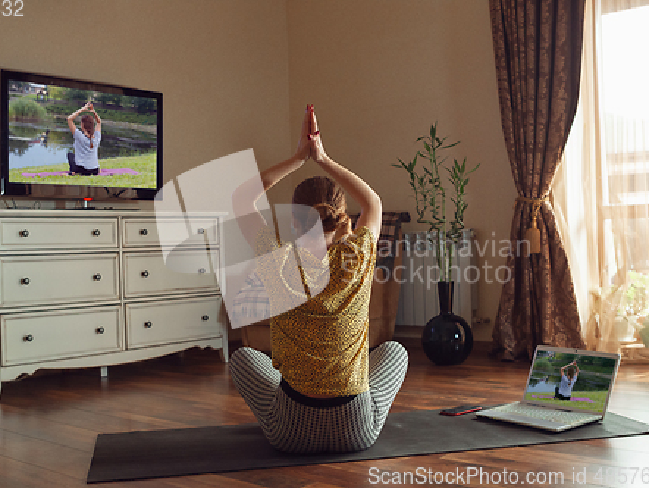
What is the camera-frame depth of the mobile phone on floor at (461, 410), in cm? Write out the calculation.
Opposite edges: (440, 414), (481, 406)
True size across the line of sight ≈ 16.6 cm
Apparent size = √((481 - 440)² + (414 - 406)²) = 42 px
Focal length ≈ 660 px
Distance from the camera = focal length · true size / apparent size = 660 · 16.6 / 42 = 260.9 cm
